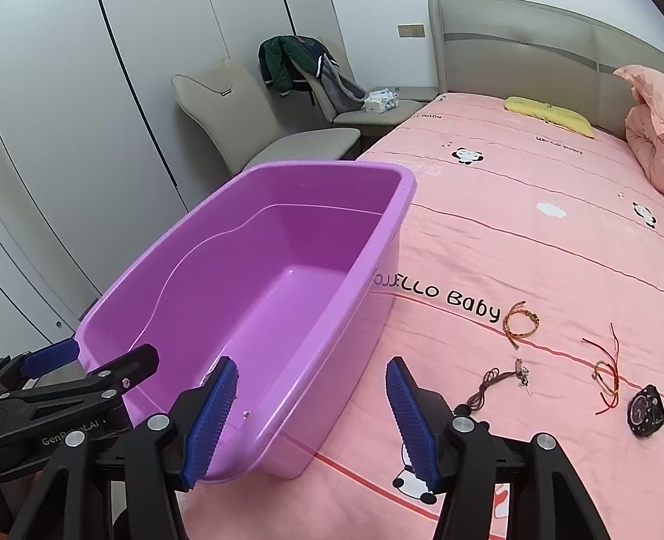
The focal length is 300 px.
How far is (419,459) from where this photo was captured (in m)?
0.07

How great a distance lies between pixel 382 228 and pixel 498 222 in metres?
0.40

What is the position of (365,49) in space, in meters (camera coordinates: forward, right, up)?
(1.638, 0.254, 1.520)

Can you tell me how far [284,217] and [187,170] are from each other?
2.905 ft

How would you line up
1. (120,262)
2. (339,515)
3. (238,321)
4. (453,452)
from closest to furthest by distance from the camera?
1. (453,452)
2. (339,515)
3. (238,321)
4. (120,262)

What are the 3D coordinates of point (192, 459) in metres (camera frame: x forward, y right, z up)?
(0.061, -0.036, -0.049)

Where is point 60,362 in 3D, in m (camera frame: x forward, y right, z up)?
(0.148, -0.205, -0.065)

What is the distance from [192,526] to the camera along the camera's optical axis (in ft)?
0.71

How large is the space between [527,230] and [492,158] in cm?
34.7

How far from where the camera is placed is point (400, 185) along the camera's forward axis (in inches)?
11.63

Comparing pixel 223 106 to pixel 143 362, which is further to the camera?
pixel 223 106

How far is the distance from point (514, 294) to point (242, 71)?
1.29 meters

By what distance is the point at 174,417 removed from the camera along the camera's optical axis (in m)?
0.07

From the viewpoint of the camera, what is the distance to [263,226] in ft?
1.47

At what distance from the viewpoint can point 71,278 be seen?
1144 mm

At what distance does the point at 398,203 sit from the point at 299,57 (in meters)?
1.25

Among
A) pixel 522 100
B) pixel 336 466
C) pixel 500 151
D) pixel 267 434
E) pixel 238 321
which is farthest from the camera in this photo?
pixel 522 100

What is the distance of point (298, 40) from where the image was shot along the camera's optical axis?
1.08 metres

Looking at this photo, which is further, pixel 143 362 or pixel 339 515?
pixel 339 515

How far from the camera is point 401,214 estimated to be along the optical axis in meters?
0.26

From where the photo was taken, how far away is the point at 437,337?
0.36 meters

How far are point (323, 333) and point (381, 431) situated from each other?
18.5 cm

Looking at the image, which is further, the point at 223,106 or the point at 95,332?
the point at 223,106
